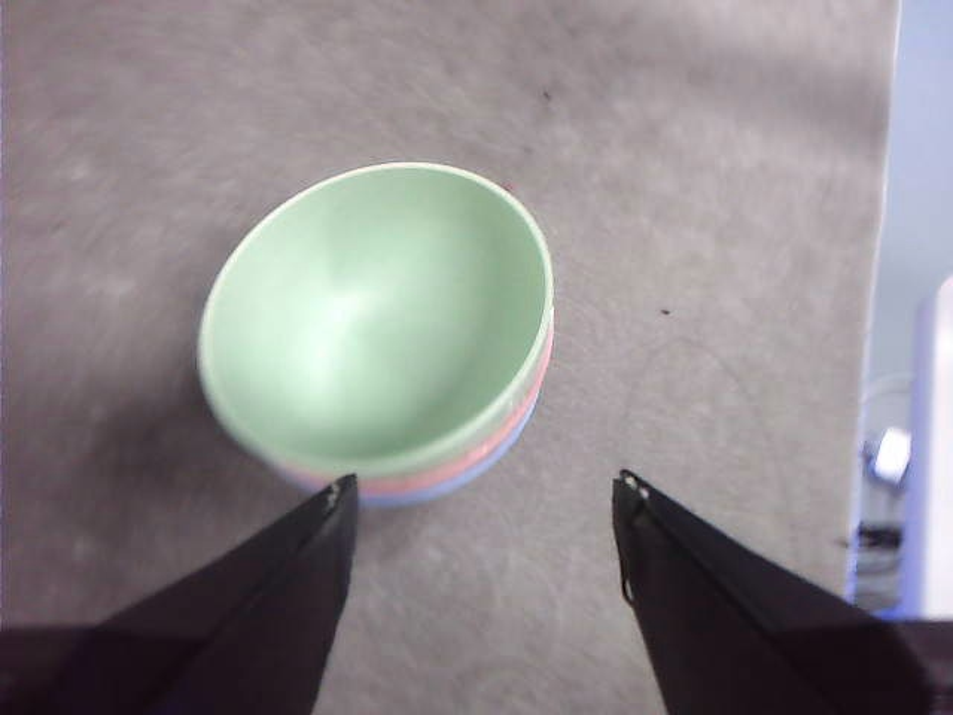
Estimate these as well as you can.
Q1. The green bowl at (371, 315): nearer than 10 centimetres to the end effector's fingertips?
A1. No

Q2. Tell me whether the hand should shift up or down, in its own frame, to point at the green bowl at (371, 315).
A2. Down

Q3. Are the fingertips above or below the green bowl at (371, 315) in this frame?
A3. Below

